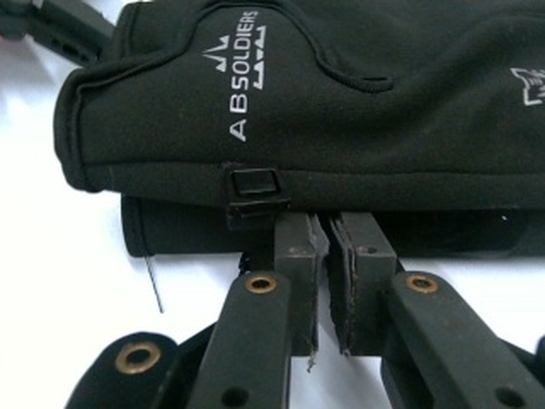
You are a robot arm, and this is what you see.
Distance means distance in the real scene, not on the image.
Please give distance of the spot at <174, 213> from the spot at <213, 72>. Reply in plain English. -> Estimated: 1.5 inches.
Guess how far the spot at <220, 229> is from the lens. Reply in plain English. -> Its depth is about 4.0 inches.
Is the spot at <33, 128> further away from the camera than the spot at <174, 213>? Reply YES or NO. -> YES
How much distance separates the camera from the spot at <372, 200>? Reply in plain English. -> Its depth is about 3.3 inches.
